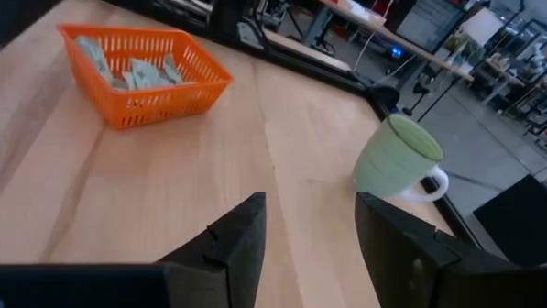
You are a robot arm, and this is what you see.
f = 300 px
Find the tray and give the pixel. It may not be in the frame, in which case answer NOT_FOUND. [143, 73]
In this picture, how far from the camera is pixel [68, 247]? In this image, the depth of pixel [68, 247] is roughly 0.21 m.
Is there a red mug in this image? No.
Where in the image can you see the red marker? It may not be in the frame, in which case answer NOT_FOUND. NOT_FOUND
